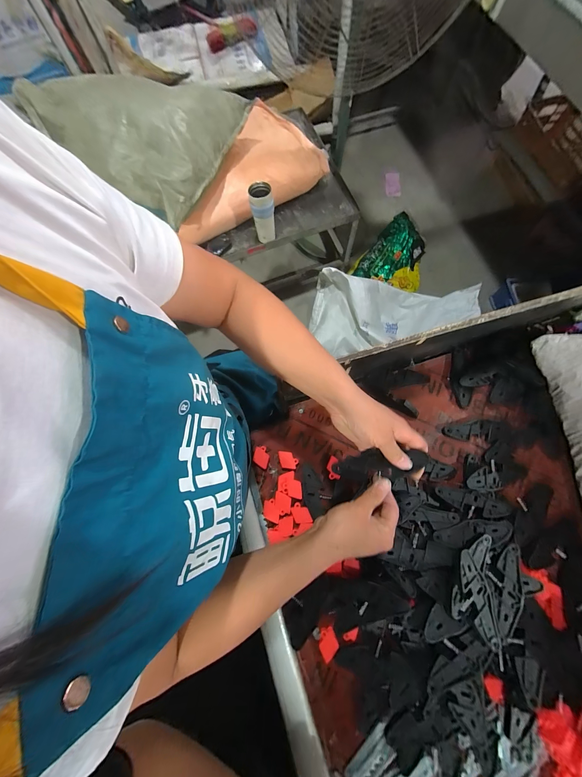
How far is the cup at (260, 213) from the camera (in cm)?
101.2
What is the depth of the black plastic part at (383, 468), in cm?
35.2
